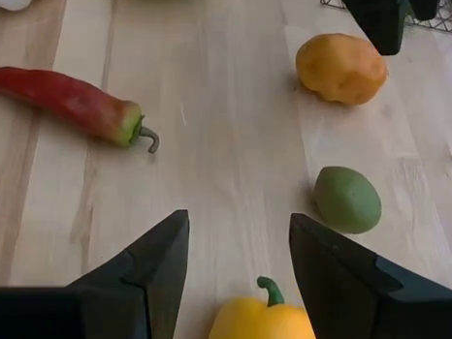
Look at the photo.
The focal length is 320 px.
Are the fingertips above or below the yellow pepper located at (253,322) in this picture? Above.
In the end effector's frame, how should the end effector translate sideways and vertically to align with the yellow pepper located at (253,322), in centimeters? 1.1 to the right, 8.4 down
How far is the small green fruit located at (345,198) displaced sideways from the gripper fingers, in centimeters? 9.3 to the right
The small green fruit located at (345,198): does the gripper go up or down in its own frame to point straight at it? down
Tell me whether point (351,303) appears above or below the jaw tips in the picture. Below.
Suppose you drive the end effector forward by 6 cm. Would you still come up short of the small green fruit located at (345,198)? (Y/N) Y.
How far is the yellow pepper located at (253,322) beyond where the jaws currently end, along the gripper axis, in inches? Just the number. 1.5
